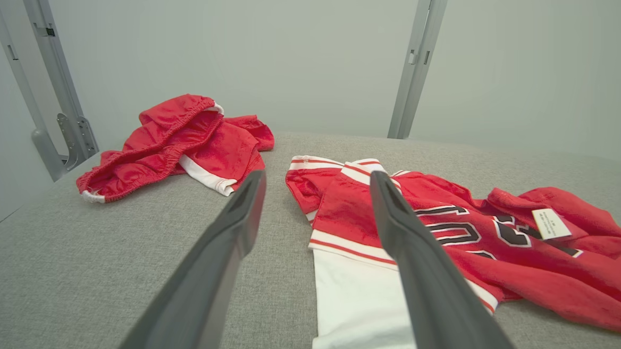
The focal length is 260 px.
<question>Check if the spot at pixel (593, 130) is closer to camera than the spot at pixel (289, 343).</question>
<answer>No</answer>
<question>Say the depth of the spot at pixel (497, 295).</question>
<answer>About 7.8 inches</answer>
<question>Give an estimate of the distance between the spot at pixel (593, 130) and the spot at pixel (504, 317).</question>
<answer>About 28.5 inches</answer>
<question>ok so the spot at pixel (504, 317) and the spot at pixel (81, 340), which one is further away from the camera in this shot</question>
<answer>The spot at pixel (504, 317)</answer>
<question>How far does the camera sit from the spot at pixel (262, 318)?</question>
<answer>About 7.6 inches</answer>
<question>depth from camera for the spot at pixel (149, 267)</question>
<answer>About 8.5 inches</answer>
